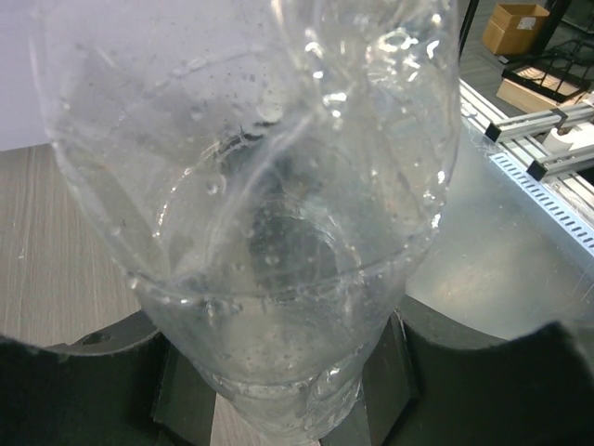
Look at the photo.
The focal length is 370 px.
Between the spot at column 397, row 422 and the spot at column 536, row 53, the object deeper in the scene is the spot at column 536, row 53.
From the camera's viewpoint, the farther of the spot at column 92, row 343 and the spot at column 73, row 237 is the spot at column 73, row 237.
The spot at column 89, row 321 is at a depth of 43.0 cm.
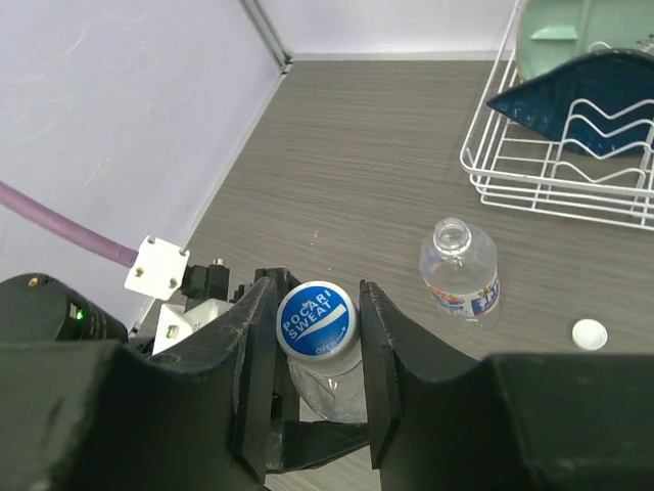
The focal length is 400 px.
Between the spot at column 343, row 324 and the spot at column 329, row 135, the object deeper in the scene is the spot at column 329, row 135.
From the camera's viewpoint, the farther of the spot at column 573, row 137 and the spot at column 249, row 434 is the spot at column 573, row 137.
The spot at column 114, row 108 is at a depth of 62.9 cm.
